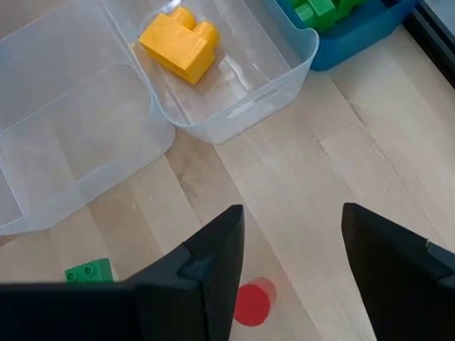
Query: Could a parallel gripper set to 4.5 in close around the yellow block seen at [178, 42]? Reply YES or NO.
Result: YES
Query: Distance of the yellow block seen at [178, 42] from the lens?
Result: The yellow block seen at [178, 42] sits about 29.9 cm away.
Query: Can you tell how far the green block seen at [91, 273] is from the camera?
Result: The depth is 27.7 cm.
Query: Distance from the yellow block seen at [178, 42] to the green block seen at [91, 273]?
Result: Around 23.2 cm.
